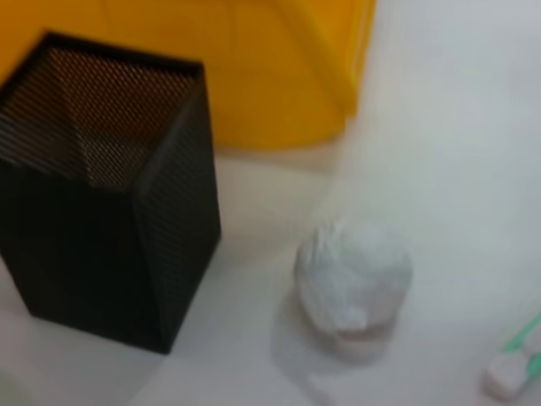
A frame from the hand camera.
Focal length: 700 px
> I want to know how far the paper ball at (x=353, y=273) is from the camera.
297 mm
> Which one is closer to the lens, pixel (x=366, y=38) or the pen holder at (x=100, y=200), in this image?
the pen holder at (x=100, y=200)
> Is pixel (x=507, y=267) farther from the camera than pixel (x=12, y=153)? Reply YES or NO.
YES
